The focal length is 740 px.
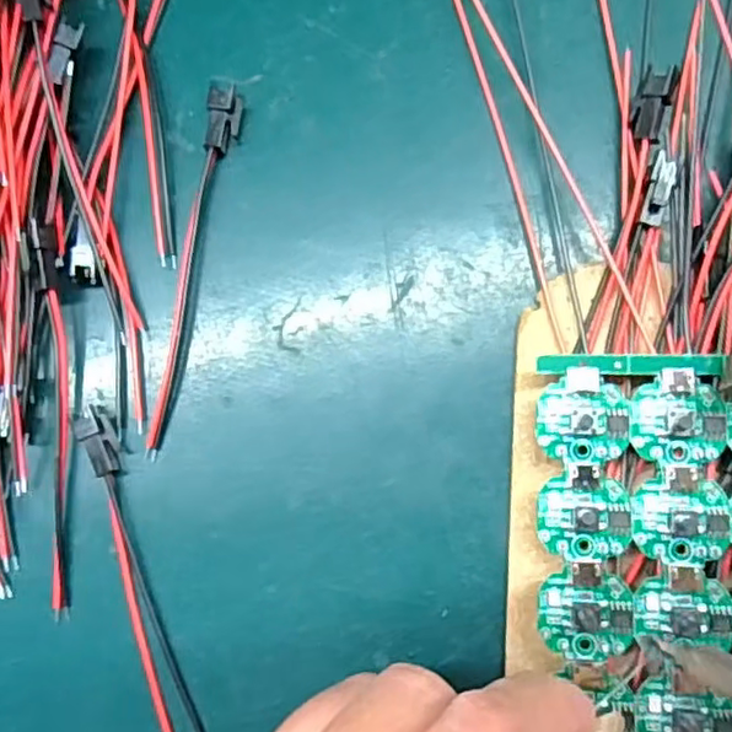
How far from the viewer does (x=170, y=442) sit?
0.652 ft

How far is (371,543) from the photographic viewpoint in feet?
0.628

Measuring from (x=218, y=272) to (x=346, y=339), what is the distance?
4.1 cm

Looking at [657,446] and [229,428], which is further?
[229,428]

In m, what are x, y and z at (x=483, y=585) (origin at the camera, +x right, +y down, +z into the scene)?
(0.030, 0.055, 0.187)

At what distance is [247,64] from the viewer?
211mm

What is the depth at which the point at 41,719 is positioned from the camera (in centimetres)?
19.2

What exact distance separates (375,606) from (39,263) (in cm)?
12.4

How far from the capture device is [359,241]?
202mm

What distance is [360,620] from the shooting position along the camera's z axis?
189 millimetres

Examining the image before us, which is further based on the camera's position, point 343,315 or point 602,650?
point 343,315

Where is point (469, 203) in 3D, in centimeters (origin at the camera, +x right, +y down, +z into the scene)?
(2.8, -4.4, 20.1)

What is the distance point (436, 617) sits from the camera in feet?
0.616

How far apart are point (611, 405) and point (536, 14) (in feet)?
0.364

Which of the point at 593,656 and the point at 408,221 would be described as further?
the point at 408,221

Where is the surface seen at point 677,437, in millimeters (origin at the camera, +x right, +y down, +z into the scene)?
(73, 17, 175)

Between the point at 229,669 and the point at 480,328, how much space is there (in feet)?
0.358

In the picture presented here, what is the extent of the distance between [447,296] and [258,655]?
105 mm

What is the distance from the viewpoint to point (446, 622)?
0.188 meters

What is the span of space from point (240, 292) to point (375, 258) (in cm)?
3.8

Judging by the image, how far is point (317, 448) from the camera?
194 mm
